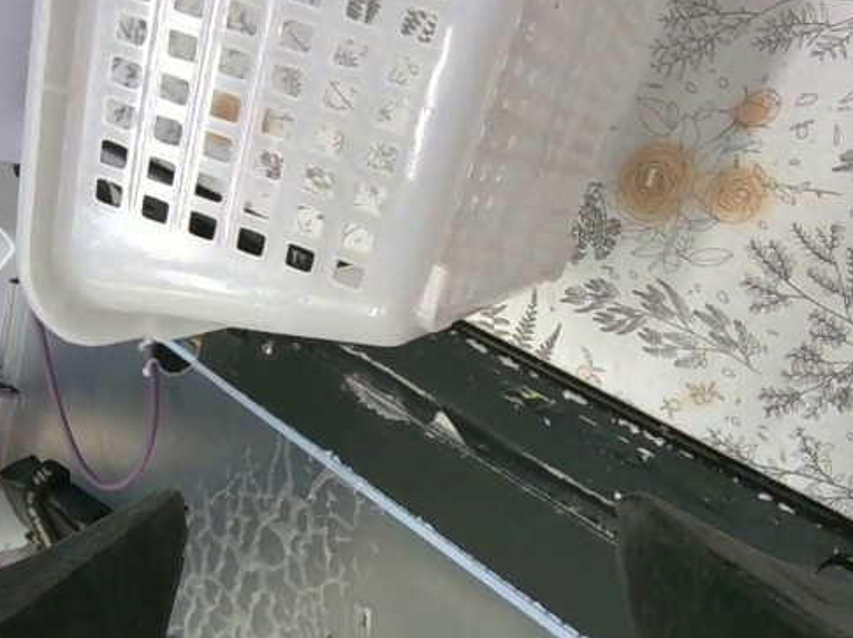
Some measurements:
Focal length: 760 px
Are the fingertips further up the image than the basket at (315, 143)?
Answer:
No.
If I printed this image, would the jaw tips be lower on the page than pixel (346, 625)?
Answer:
No.
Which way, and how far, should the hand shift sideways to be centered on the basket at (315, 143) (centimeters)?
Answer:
It comes to 2.1 centimeters to the left.
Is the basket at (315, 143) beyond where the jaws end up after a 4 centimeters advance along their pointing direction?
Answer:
Yes.
